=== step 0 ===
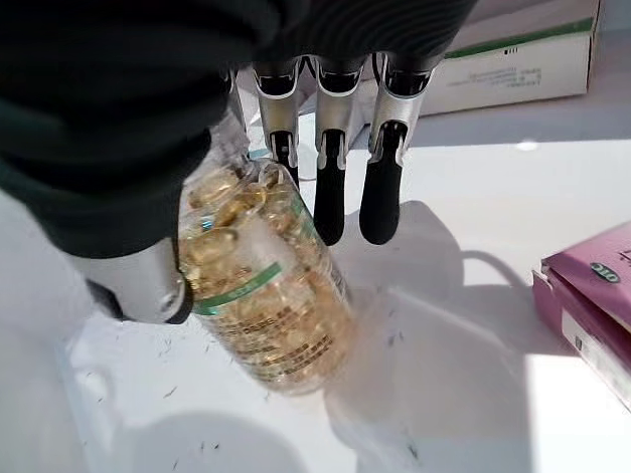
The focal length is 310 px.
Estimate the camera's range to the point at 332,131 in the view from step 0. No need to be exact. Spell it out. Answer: one hundred twenty-six millimetres
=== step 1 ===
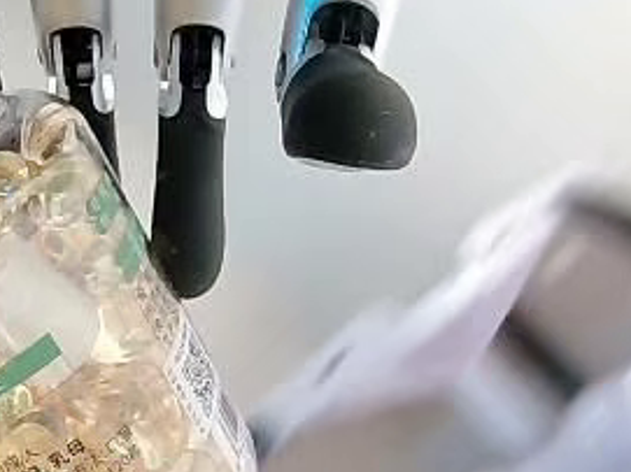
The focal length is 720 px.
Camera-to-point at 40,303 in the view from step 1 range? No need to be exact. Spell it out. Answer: ninety-five millimetres
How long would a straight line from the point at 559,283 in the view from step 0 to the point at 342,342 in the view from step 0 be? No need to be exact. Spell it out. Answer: seventy-five millimetres
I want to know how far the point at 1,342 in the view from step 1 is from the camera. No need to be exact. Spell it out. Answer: ninety-two millimetres
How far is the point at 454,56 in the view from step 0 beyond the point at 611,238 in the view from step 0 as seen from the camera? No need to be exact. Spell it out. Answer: one hundred sixteen millimetres
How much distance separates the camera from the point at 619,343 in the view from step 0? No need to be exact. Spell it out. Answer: seventy-five millimetres
